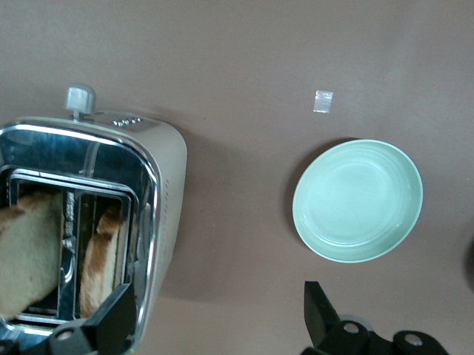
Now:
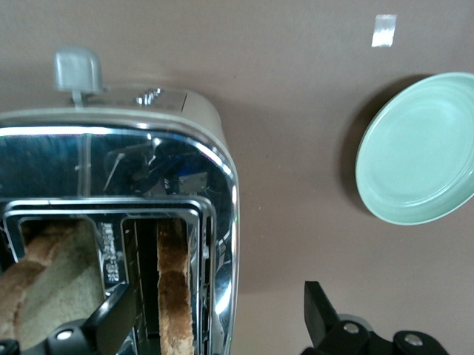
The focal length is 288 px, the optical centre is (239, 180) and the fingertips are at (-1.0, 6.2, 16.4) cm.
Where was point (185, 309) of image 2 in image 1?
[104, 253]
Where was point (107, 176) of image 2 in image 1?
[76, 163]
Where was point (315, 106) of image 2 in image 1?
[266, 150]
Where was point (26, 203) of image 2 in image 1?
[25, 171]
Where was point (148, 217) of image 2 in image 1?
[99, 194]
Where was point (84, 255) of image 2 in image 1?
[55, 217]
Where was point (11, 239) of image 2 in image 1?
[10, 192]
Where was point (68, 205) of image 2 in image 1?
[50, 178]
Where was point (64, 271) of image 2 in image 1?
[37, 221]
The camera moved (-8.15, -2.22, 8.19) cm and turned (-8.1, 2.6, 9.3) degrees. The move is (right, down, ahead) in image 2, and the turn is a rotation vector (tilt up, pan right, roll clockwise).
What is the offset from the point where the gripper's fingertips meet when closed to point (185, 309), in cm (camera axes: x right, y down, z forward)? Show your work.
In image 1: (104, 253)
Lens distortion: small
Without the rotation = (104, 253) rotated by (8.1, -2.6, -9.3) degrees = (103, 234)
Parallax in x = 103 - 185 = -82 px
Pixels from centre = 103 - 239 = -136 px
Depth = (focal length * move right - pixels from centre * move ahead) / parallax = (288 * (-8.15) - (-136) * 8.19) / (-82) = (-2347.2 - (-1113.84)) / (-82) = -1233.36 / (-82) = 15.0 cm
Right of the camera = (x - centre x) * depth / focal length = (185 - 239) * 15.0 / 288 = -2.8 cm
Down from the camera = (y - centre y) * depth / focal length = (309 - 180) * 15.0 / 288 = 6.7 cm
Offset = (right, down, depth) - fingertips = (-2.8, 6.7, 15.0) - (-1.0, 6.2, 16.4) = (-1.8, 0.5, -1.4) cm
Between the fingers? yes
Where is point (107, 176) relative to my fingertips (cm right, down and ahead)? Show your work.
In image 1: (76, 163)
Lens distortion: small
Without the rotation = (76, 163) rotated by (8.1, -2.6, -9.3) degrees = (52, 150)
Parallax in x = 52 - 107 = -55 px
Pixels from centre = 52 - 239 = -187 px
Depth = (focal length * move right - pixels from centre * move ahead) / parallax = (288 * (-8.15) - (-187) * 8.19) / (-55) = (-2347.2 - (-1531.53)) / (-55) = -815.67 / (-55) = 14.8 cm
Right of the camera = (x - centre x) * depth / focal length = (107 - 239) * 14.8 / 288 = -6.8 cm
Down from the camera = (y - centre y) * depth / focal length = (176 - 180) * 14.8 / 288 = -0.2 cm
Offset = (right, down, depth) - fingertips = (-6.8, -0.2, 14.8) - (-1.0, 6.2, 16.4) = (-5.8, -6.4, -1.6) cm
Between the fingers? no
